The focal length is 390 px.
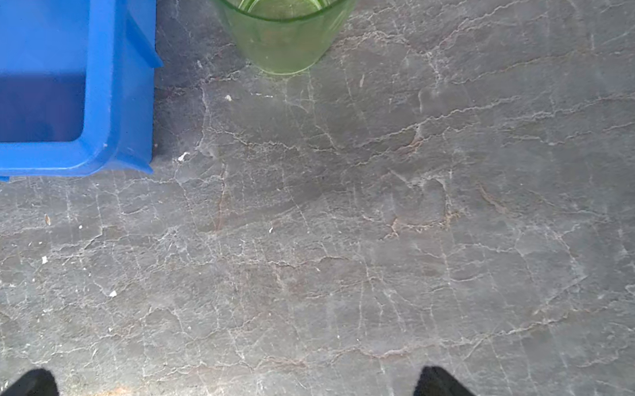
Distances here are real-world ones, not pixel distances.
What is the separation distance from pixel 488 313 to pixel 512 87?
0.418 ft

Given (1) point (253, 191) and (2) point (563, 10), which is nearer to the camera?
(1) point (253, 191)

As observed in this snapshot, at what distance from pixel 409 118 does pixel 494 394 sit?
0.513 ft

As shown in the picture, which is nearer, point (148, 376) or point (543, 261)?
point (148, 376)

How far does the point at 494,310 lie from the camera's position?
0.832 ft

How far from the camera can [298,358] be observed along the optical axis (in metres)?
0.241

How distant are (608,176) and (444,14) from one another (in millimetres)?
130

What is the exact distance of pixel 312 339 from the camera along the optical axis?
0.795 ft

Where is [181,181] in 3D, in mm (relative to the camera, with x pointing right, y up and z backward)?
(-90, 10, -239)

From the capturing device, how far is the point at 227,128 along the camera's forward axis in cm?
24.4

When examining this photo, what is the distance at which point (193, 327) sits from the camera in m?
0.235

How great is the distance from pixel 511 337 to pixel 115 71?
9.90 inches

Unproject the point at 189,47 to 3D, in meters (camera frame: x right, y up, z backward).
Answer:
(-0.087, 0.095, -0.244)

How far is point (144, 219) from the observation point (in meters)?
0.236

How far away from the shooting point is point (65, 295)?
0.228 metres

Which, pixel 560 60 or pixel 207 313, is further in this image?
pixel 560 60

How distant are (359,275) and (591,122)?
161mm

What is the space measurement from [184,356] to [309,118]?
0.530 feet

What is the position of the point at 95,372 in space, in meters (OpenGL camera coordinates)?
(-0.142, -0.105, -0.227)

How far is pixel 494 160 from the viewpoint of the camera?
0.259 meters

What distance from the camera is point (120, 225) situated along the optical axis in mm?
234
